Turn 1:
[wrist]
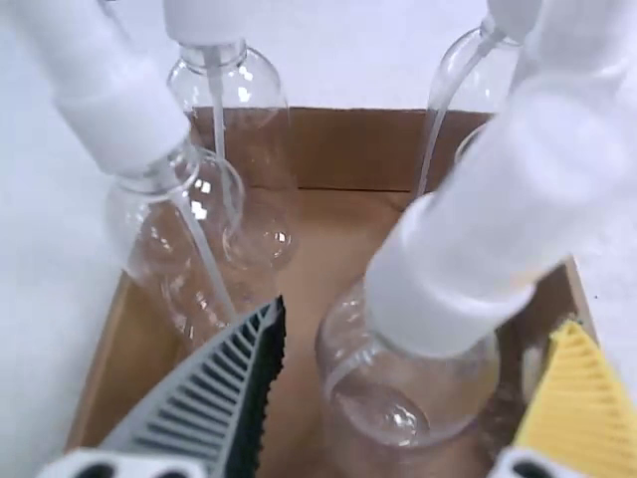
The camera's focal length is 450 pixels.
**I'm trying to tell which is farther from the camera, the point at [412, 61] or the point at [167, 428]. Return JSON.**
{"value": "point at [412, 61]"}

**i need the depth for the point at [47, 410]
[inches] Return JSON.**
{"value_in": 6.9}

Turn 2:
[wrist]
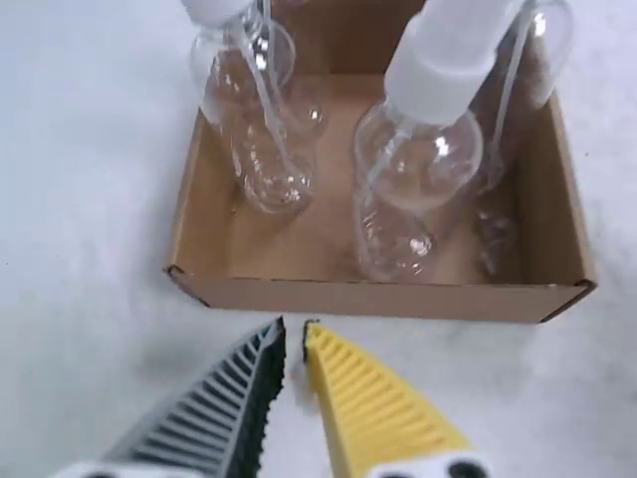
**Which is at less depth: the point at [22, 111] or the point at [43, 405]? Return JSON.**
{"value": "point at [43, 405]"}

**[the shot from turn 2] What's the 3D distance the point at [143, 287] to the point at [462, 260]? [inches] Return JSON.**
{"value_in": 5.5}

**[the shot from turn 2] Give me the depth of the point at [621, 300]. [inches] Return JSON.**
{"value_in": 7.3}

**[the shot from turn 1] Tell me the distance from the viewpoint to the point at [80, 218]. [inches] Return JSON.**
{"value_in": 8.7}

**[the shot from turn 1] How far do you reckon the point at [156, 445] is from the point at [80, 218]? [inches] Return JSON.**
{"value_in": 6.7}

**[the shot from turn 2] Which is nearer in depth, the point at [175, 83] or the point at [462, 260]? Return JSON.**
{"value": "point at [462, 260]"}

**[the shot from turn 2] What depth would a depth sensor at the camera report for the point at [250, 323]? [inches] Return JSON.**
{"value_in": 7.5}

